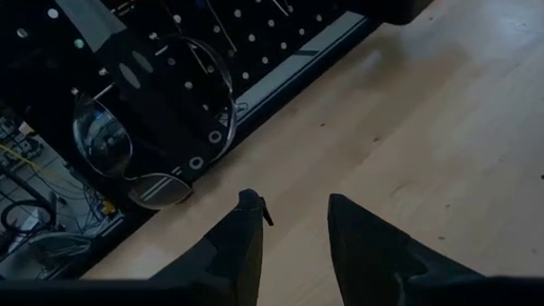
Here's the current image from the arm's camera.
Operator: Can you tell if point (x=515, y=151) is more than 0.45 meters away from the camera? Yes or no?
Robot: no
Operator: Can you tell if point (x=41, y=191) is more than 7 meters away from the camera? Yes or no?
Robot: no
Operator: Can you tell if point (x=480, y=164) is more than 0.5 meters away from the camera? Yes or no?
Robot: no
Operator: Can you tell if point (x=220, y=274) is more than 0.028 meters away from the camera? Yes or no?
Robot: yes
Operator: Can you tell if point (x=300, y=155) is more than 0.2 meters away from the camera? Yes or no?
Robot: yes
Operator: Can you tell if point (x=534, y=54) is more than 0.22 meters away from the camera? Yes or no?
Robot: yes
